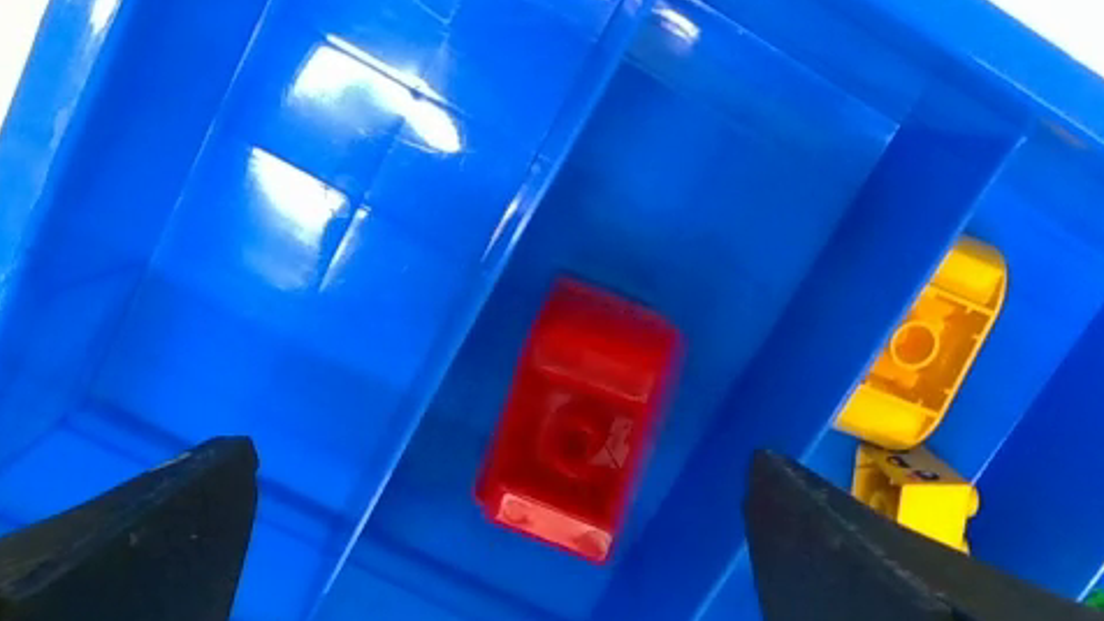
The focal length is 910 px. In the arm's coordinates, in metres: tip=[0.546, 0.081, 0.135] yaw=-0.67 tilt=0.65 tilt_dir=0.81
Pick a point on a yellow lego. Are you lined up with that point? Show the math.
Yellow lego: pixel (914, 490)
Where the gripper would land if lowered vertically: (485, 334)
Gap right in the image ≈ 0.113 m
Gap up in the image ≈ -0.036 m
Image right, in the arm's axes = (cos(yaw), sin(yaw)) = (cos(-0.67), sin(-0.67)) = (0.784, -0.621)
Image up, in the arm's axes = (-sin(yaw), cos(yaw)) = (0.621, 0.784)
Move = gap right × image right + gap up × image up = 0.113 × (0.784, -0.621) + (-0.036) × (0.621, 0.784) = (0.066, -0.098) m
Target = tip + move = (0.546, 0.081) + (0.066, -0.098) = (0.612, -0.017) m
Length of the move = √(0.066² + (-0.098)²) = 0.118 m
Lined up (within 0.02 m)? 0.118 ≥ 0.02, so no
